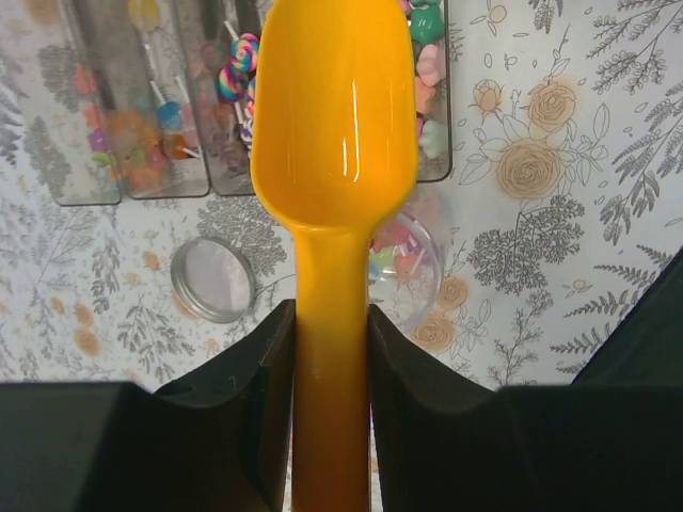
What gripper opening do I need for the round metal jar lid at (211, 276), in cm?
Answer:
about 8.7 cm
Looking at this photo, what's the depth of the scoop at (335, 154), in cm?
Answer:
about 15.9 cm
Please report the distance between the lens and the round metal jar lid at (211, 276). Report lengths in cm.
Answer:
about 40.0 cm
